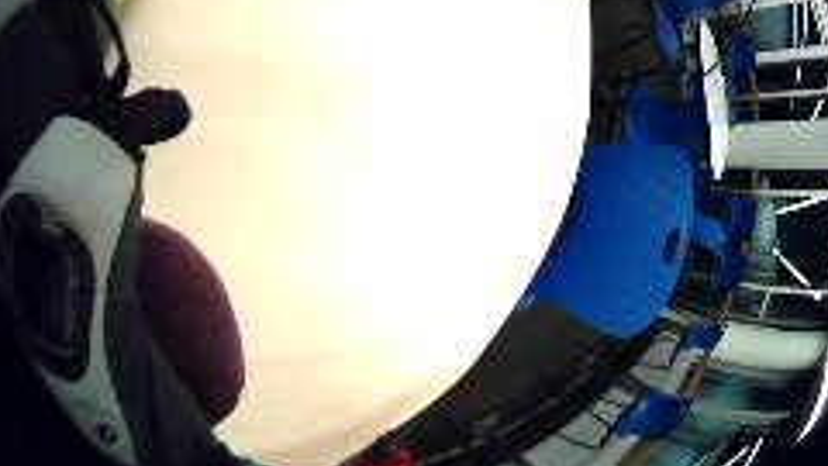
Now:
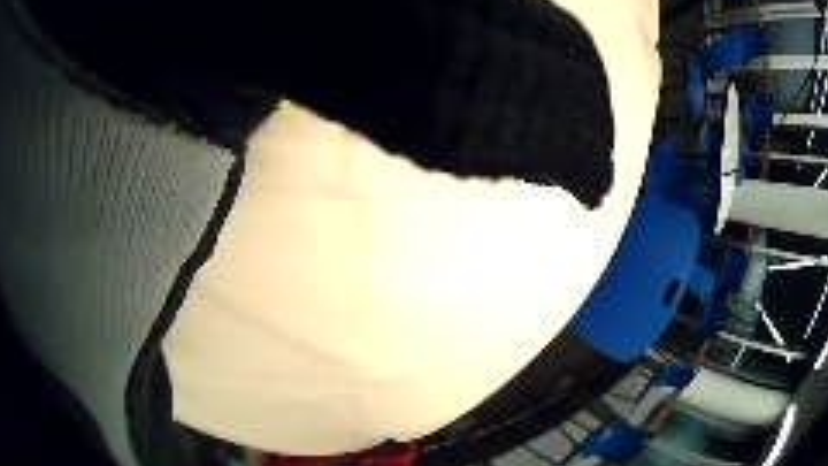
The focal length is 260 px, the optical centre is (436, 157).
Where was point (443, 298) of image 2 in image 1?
[285, 241]
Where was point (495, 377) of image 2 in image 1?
[430, 365]
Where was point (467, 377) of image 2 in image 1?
[381, 364]
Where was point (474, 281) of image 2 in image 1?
[325, 219]
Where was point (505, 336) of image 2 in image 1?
[417, 306]
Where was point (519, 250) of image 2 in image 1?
[389, 177]
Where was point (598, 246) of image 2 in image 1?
[541, 181]
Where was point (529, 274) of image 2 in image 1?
[422, 214]
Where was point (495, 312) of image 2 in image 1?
[380, 269]
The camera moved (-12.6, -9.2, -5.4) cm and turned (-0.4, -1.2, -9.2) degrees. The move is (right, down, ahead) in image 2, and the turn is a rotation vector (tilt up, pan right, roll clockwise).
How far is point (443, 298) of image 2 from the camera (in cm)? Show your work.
Same point in image 1: (285, 241)
Lens distortion: too large to triangulate
Depth by eye ≈ 23.3 cm
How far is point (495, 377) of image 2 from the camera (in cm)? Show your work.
Same point in image 1: (430, 365)
Lens distortion: too large to triangulate
Depth by eye ≈ 30.3 cm
